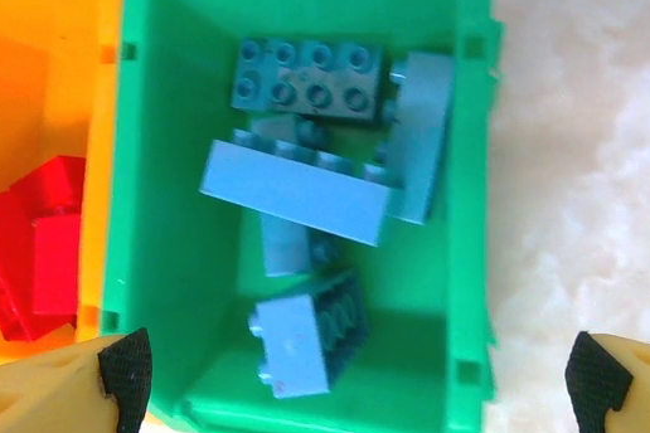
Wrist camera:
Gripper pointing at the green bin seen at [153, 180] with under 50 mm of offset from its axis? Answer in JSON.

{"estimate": false}

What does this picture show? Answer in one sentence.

A gripper's two fingers are above a green bin holding several blue toy bricks, next to an orange bin with red bricks on a pale surface.

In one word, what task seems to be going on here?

Sorting

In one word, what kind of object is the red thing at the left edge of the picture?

Brick

